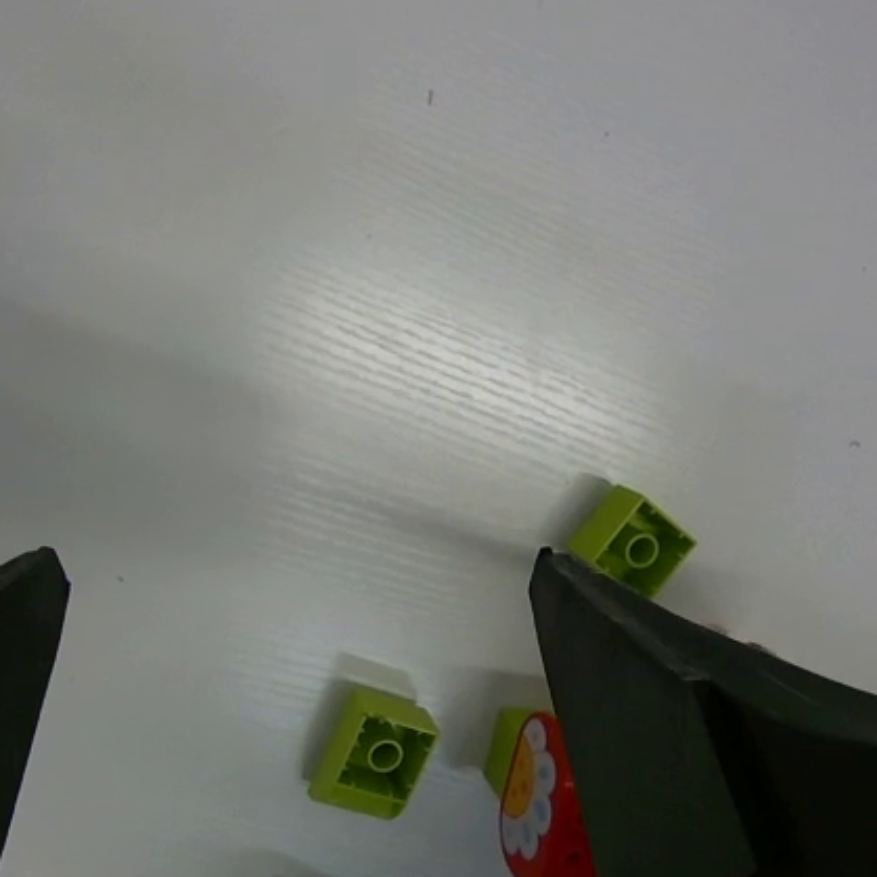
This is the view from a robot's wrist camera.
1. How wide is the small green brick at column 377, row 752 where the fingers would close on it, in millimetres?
I'd put it at 36mm.
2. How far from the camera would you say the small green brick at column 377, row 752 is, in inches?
Approximately 12.1in.
